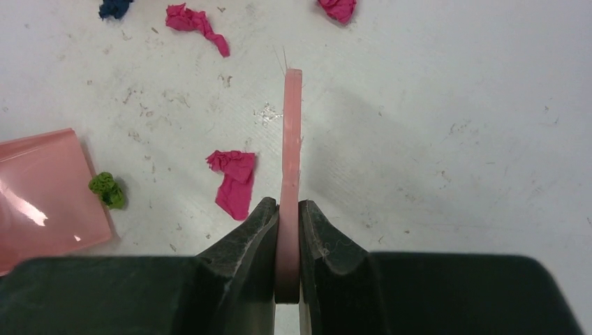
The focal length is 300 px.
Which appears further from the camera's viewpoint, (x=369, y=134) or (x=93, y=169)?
(x=93, y=169)

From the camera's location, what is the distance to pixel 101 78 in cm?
39.3

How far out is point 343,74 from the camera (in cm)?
35.2

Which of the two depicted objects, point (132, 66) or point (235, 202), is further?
point (132, 66)

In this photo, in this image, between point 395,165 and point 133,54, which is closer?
point 395,165

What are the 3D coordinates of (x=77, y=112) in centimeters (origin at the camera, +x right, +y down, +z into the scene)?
(-28.2, -7.1, 39.1)

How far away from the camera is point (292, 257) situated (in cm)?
11.4

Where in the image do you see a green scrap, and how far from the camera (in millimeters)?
(106,190), 351 millimeters

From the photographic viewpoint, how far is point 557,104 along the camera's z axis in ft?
1.04

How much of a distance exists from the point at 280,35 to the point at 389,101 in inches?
6.01

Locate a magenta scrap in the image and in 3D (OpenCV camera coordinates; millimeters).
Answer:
(233, 181), at (-69, 17, 350)

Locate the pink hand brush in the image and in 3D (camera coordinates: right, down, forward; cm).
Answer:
(292, 154), at (-0.1, -0.6, 15.6)

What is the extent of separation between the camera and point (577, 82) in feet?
1.04

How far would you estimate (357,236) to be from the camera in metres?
0.33

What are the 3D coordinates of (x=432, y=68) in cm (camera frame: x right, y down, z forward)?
(15.6, -11.1, 34.0)

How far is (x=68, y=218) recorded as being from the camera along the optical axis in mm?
374

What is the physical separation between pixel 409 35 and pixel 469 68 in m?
0.08

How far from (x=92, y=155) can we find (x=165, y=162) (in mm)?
101

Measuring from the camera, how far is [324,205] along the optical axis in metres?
0.34

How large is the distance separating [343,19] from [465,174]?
0.22 meters
